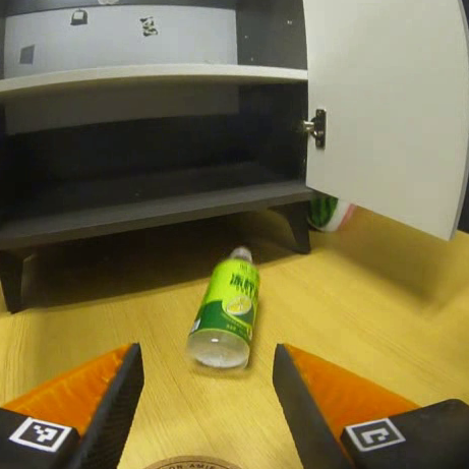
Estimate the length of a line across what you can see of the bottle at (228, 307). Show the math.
Physical size ~ 5.8 cm
Opposite edges: (200, 303), (258, 312)
Size in pixels = sqrt((258 - 200)**2 + (312 - 303)**2) = 59 px
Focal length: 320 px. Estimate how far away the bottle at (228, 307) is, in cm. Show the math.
Depth = focal length * physical size / size in pixels = 320 * 5.8 / 59 = 31.5 cm
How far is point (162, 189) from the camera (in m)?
0.480
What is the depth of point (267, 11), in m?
0.484
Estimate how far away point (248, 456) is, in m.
0.187
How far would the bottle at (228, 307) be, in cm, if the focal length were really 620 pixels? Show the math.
Depth = focal length * physical size / size in pixels = 620 * 5.8 / 59 = 60.9 cm
